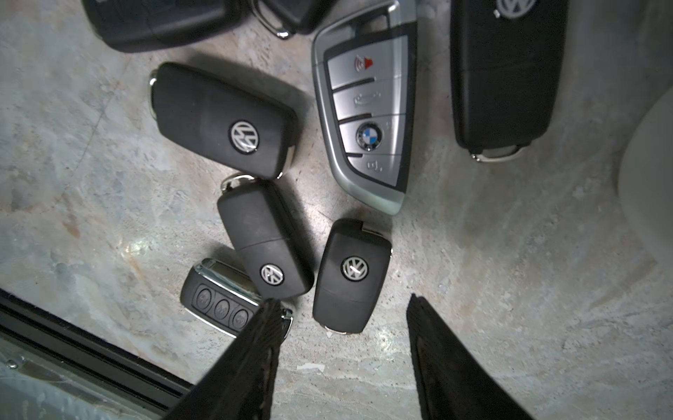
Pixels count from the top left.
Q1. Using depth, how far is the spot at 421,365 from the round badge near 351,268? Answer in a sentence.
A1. The direct distance between the spot at 421,365 and the round badge near 351,268 works out to 4.9 cm.

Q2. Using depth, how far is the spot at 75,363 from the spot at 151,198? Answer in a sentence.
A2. The direct distance between the spot at 75,363 and the spot at 151,198 works out to 17.0 cm.

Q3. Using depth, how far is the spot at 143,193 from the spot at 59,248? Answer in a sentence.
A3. The direct distance between the spot at 143,193 and the spot at 59,248 works out to 8.1 cm.

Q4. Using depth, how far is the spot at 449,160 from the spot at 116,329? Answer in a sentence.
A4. The direct distance between the spot at 449,160 and the spot at 116,329 works out to 24.8 cm.

